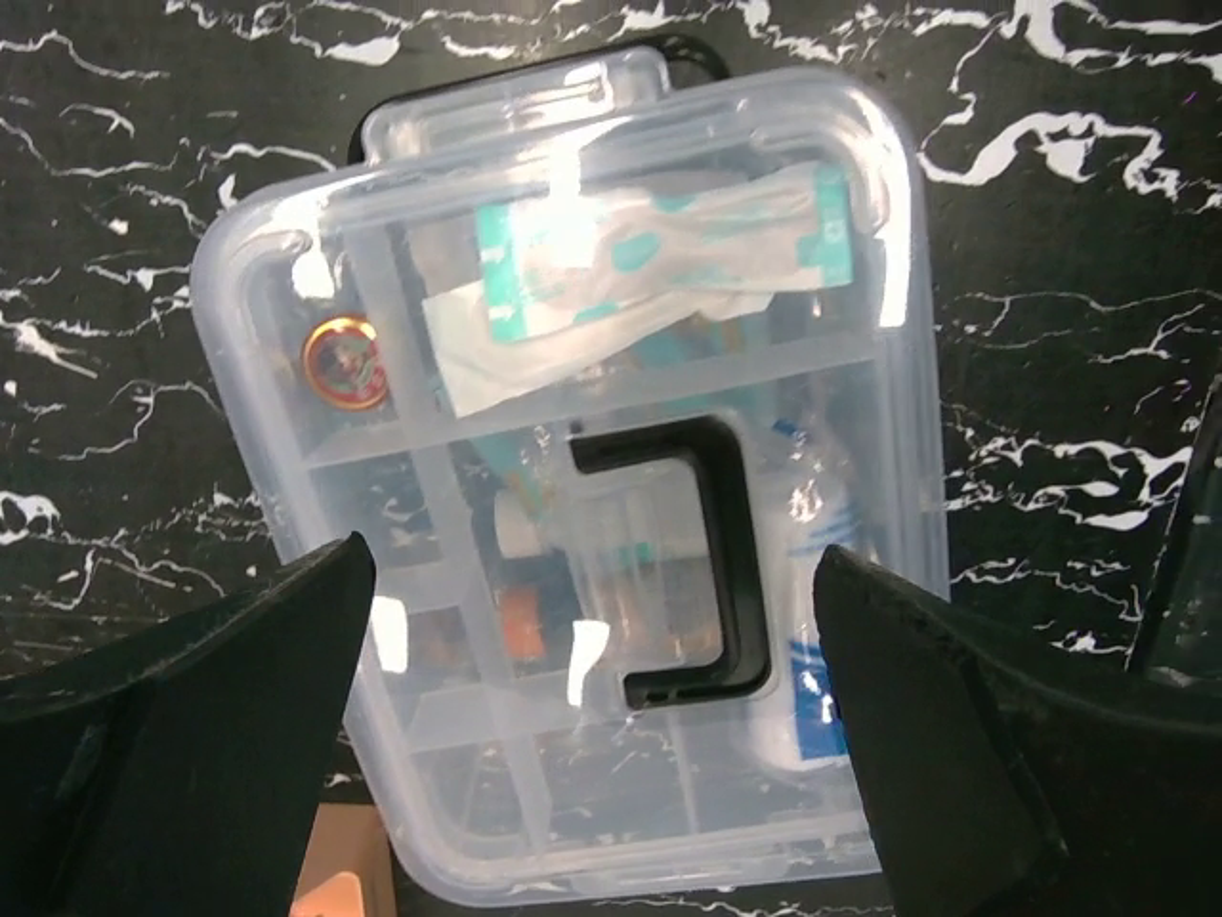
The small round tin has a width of 19 mm.
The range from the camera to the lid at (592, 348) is 184 mm.
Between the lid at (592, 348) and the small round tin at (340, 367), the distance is 65 mm.
